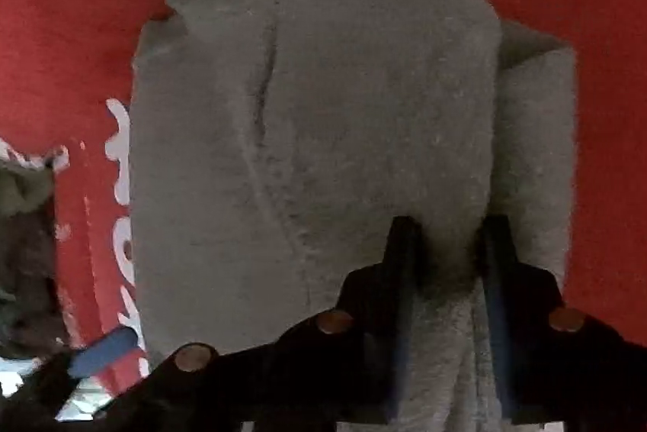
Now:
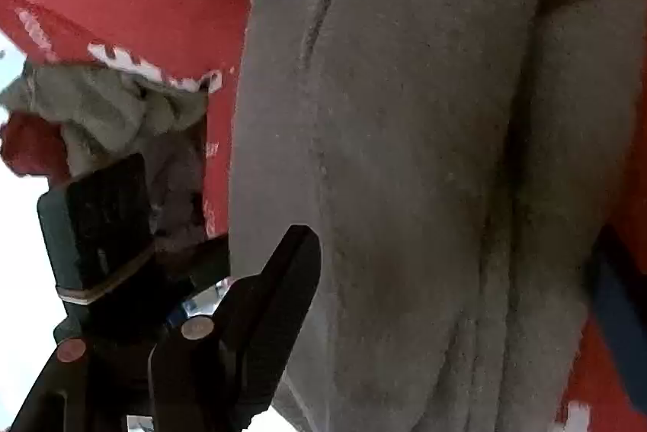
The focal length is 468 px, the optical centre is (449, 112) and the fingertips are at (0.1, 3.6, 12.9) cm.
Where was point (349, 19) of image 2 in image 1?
[318, 78]
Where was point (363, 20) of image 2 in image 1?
[341, 79]
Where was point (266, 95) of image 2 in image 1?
[177, 162]
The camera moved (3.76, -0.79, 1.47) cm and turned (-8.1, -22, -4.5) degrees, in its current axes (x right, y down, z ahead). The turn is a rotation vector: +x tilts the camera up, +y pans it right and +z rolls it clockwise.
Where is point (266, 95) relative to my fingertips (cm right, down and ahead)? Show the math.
Same point in image 1: (177, 162)
Lens distortion: too large to triangulate
Depth ≈ 20.3 cm
Right of the camera ≈ -8.4 cm
Down from the camera ≈ -0.8 cm
Offset = (right, down, depth) - fingertips = (-8.4, -0.8, 20.3) - (0.1, 3.6, 12.9) = (-8.5, -4.4, 7.4) cm
Would the fingertips close on that exact spot? no
